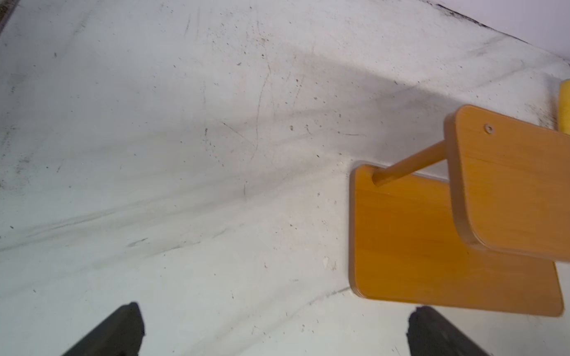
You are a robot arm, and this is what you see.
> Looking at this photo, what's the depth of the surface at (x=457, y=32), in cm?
I'd estimate 46.4 centimetres.
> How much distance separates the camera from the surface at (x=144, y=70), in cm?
Close to 28.6 centimetres.
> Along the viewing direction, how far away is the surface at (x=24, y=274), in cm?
Roughly 21.7 centimetres from the viewpoint.
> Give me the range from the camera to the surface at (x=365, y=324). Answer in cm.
It's 28.8 centimetres away.
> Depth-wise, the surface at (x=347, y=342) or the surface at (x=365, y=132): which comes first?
The closer one is the surface at (x=347, y=342).
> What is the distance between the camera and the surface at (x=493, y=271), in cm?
Close to 34.2 centimetres.
